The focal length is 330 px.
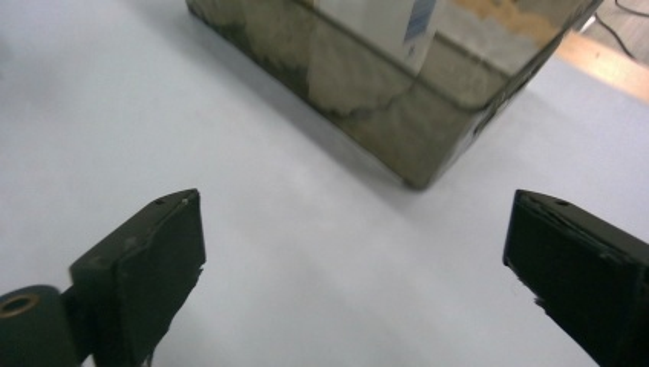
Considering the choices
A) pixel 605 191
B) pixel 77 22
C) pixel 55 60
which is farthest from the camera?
pixel 77 22

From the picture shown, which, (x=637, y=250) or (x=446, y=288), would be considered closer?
(x=637, y=250)

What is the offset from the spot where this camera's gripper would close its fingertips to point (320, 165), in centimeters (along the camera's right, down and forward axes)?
(-1.1, -1.8, 10.4)

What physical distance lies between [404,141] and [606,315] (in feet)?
0.430

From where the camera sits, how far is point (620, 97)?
267 millimetres

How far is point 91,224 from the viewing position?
188mm

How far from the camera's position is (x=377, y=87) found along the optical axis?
174mm

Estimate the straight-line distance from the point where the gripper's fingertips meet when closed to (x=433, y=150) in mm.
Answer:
83

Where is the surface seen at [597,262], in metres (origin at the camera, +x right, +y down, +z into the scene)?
(0.054, 0.016, 0.065)

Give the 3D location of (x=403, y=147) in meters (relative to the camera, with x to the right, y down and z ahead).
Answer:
(0.045, -0.020, 0.189)

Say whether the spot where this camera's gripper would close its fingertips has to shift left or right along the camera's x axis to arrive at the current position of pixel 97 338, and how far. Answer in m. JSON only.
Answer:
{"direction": "left", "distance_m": 0.050}

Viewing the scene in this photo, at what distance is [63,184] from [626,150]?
1.243 ft

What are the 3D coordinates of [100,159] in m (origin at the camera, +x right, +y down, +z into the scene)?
(-0.142, -0.015, 0.209)

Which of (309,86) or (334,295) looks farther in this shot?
(309,86)

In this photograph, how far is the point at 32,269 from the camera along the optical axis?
0.570 ft

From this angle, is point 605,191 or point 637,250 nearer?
point 637,250

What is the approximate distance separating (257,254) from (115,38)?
22.0 cm

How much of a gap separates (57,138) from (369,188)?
20.6cm

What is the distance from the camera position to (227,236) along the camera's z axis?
189 millimetres

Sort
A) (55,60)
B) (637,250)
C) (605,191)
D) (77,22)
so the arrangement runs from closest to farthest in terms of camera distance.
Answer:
1. (637,250)
2. (605,191)
3. (55,60)
4. (77,22)

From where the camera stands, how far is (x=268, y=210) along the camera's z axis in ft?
0.650

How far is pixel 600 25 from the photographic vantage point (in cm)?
139.8

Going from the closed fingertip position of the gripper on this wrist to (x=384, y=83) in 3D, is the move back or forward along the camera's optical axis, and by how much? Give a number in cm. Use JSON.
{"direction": "forward", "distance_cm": 5.5}

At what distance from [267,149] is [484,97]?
0.562ft

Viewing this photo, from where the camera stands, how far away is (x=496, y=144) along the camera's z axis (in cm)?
23.4

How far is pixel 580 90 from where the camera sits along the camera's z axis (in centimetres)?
26.7

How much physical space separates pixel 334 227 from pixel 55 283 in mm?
149
